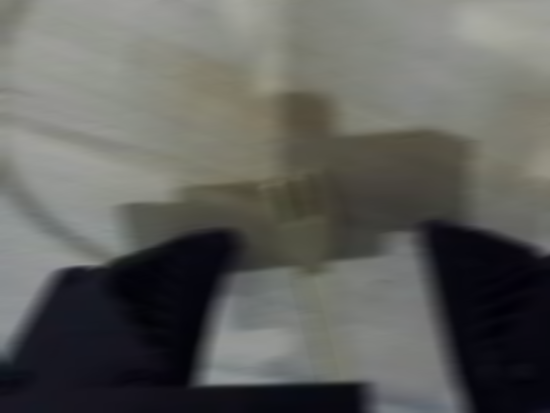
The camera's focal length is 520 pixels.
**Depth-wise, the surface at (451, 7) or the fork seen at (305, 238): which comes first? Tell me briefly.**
The surface at (451, 7).

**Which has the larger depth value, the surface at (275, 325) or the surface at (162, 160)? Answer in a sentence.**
That's the surface at (275, 325).

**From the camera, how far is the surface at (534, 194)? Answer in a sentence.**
It's about 0.201 metres away.

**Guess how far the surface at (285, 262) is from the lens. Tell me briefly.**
Around 0.214 metres.

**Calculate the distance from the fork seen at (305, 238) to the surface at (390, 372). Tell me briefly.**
About 0.089 metres.

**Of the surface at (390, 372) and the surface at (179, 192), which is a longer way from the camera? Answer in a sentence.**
The surface at (390, 372) is the more distant one.

